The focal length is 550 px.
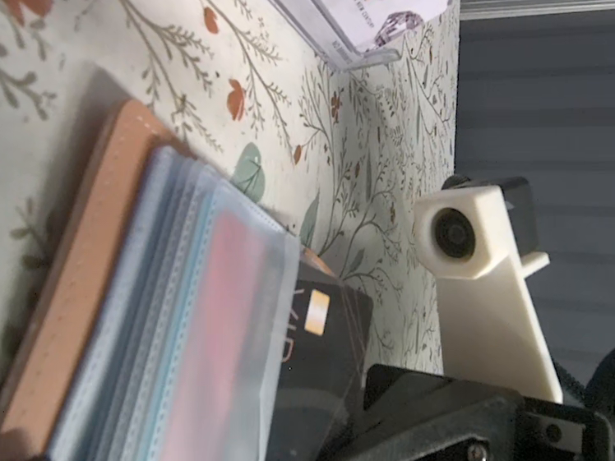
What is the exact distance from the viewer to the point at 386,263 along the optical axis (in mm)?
370

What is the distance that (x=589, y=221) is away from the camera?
70.1 centimetres

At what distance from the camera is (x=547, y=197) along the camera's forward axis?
2.369 ft

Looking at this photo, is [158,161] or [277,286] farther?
[277,286]

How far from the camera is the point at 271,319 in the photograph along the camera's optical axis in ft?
0.516

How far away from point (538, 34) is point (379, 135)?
0.537 m

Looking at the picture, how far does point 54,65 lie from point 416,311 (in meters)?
0.417

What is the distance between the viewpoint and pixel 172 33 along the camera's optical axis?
0.449 ft

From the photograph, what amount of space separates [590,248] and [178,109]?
682mm

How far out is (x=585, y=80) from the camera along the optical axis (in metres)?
0.719

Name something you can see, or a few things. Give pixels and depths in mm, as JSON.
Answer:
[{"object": "black card", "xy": [325, 343], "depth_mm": 175}, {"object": "peach cover", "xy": [87, 291], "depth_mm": 110}]

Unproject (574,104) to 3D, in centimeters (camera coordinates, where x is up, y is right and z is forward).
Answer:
(16.0, 36.1, 72.1)

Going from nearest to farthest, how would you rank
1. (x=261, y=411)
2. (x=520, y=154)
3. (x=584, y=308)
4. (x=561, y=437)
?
1. (x=261, y=411)
2. (x=561, y=437)
3. (x=584, y=308)
4. (x=520, y=154)

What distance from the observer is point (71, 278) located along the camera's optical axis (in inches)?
4.19

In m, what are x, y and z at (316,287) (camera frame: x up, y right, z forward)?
(-0.015, 0.003, 0.171)

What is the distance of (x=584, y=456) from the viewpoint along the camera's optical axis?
19.8cm

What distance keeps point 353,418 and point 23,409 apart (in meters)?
0.112

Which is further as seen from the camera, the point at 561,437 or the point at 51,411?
the point at 561,437
